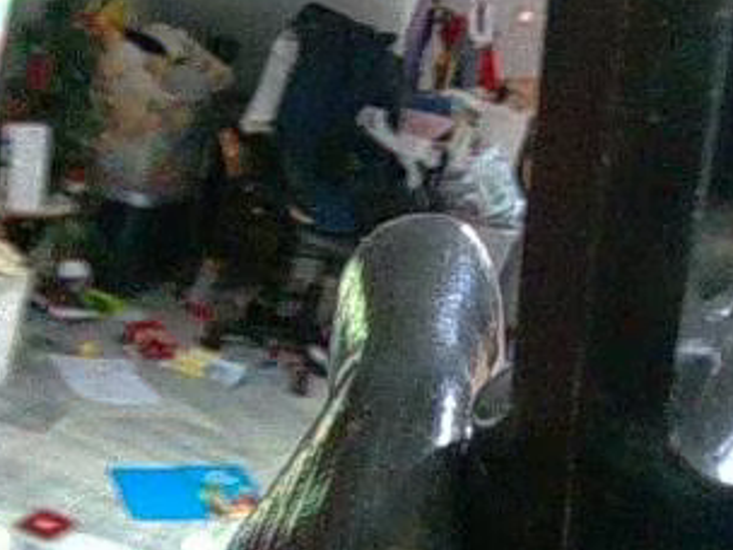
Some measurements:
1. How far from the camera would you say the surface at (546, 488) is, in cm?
about 5.7 cm
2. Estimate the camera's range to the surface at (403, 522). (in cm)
about 6.2 cm
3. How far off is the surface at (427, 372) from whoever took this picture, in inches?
about 2.9 in
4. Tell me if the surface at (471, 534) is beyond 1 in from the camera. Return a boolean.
true
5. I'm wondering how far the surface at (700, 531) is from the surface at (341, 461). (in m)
about 0.024 m
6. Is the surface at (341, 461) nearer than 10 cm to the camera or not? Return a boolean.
true
